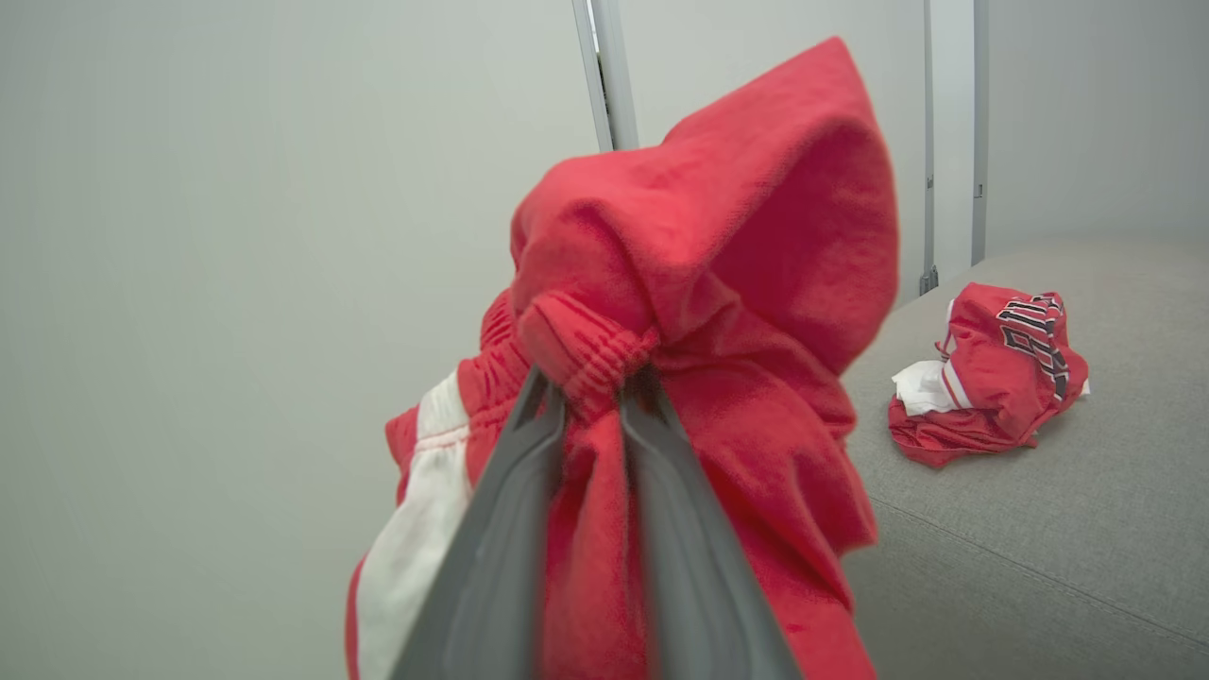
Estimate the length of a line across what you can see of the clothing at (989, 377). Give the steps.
Actual size ≈ 20.3 cm
Edge pixels: (914, 459), (1062, 300)
Size in the image = √((1062 − 914)² + (459 − 300)²) = 217 px
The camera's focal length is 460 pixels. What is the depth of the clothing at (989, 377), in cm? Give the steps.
Distance = focal length × actual size / size in the image = 460 × 20.3 / 217 = 43.0 cm
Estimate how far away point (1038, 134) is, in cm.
103.7
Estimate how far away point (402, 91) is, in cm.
54.3
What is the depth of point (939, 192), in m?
1.26
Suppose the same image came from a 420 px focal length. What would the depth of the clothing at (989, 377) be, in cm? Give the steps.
Distance = focal length × actual size / size in the image = 420 × 20.3 / 217 = 39.3 cm
